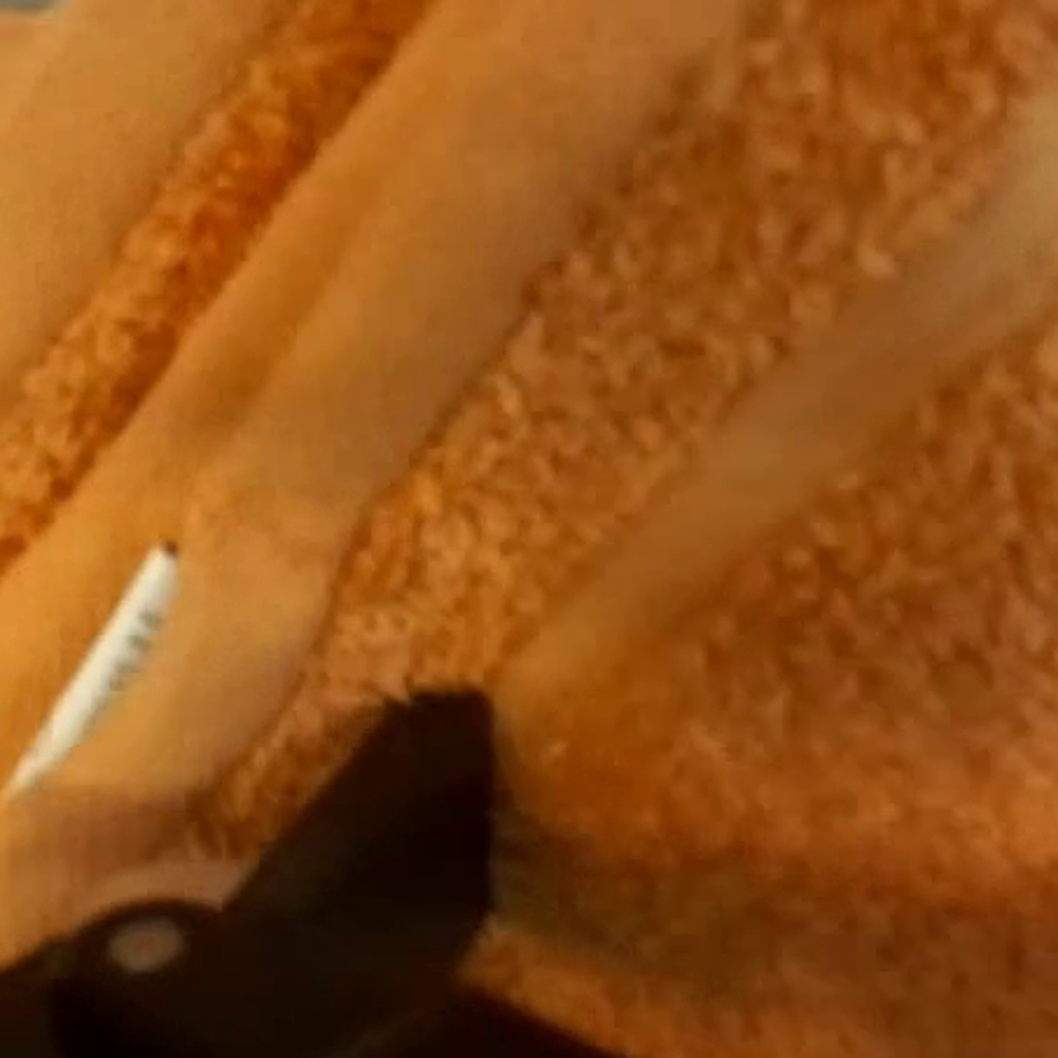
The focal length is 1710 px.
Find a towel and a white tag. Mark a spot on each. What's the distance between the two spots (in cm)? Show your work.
Towel: at (886, 239), depth ≈ 12.0 cm
White tag: at (138, 613), depth ≈ 13.8 cm
Offset in the image plane ≈ 6.4 cm
Depth offset = 13.8 - 12.0 = 1.8 cm
Total distance = sqrt(offset in the image plane^2 + depth offset^2) = sqrt(6.4^2 + 1.8^2) = 6.6 cm
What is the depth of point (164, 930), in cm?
11.1
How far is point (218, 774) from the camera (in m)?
0.139
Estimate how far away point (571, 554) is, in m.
0.133
